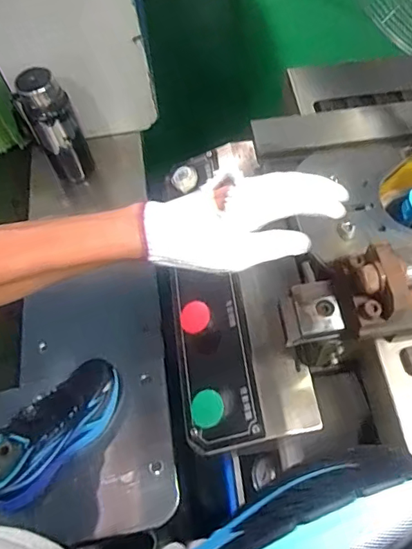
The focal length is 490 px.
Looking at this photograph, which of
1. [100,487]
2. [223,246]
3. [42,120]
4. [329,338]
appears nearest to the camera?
[223,246]

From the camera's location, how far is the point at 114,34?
861mm

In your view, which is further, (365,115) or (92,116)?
(92,116)

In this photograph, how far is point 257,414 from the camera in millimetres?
561

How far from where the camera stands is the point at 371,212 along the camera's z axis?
0.547 m

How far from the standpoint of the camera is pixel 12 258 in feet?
1.363

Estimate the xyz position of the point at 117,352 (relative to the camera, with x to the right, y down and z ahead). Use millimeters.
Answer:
(-146, 126, 848)

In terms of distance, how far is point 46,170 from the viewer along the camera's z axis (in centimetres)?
106.2

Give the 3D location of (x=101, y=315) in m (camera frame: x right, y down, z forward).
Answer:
(-0.178, 0.066, 0.871)

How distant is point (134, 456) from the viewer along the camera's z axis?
77.7 cm

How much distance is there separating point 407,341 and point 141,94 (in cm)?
74.0

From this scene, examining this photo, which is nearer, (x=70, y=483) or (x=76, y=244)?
(x=76, y=244)

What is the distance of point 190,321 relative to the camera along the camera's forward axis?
61.7cm

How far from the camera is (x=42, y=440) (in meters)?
0.707

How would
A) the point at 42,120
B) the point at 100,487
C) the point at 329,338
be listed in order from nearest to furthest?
the point at 329,338 < the point at 100,487 < the point at 42,120

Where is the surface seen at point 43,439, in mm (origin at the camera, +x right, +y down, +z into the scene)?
(-218, 219, 707)

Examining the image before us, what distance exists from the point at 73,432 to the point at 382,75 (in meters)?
0.677

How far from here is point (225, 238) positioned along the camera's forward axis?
422mm

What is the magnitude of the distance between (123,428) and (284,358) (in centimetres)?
34.6

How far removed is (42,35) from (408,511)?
90.6 cm

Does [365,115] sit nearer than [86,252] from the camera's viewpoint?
No

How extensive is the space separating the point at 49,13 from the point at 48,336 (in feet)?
1.831

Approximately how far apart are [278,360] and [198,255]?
0.695 feet
